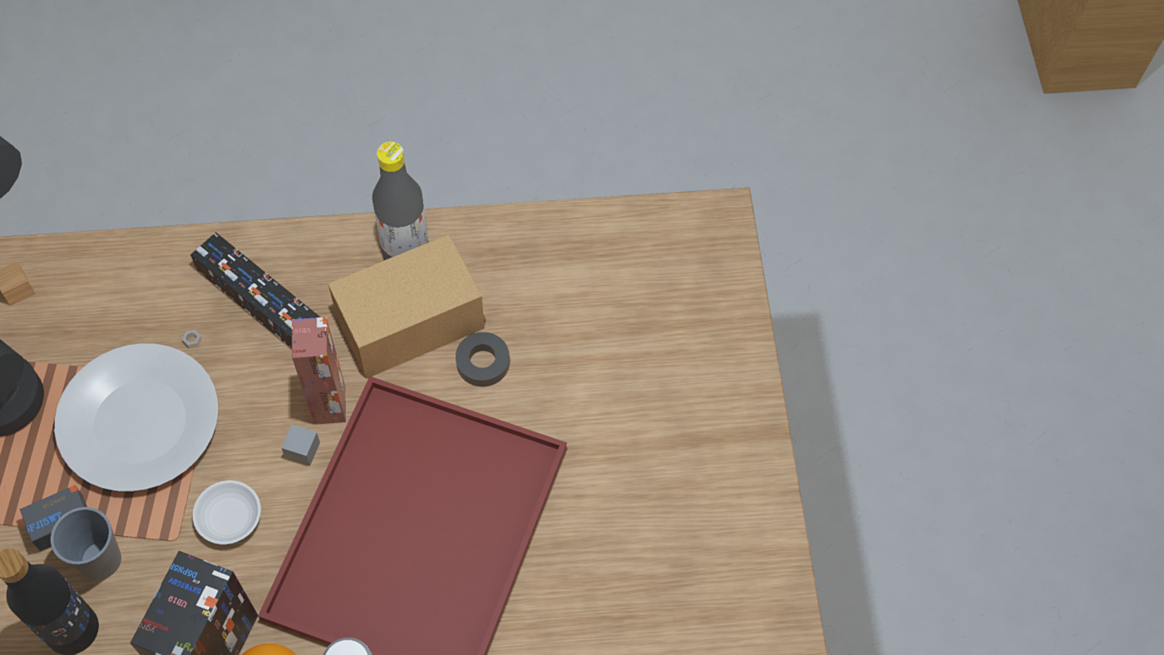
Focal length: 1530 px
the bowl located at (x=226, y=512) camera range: 178 centimetres
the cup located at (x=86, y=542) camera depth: 175 centimetres
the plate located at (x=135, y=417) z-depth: 183 centimetres
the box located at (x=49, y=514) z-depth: 174 centimetres
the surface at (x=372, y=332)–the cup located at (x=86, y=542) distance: 40 centimetres
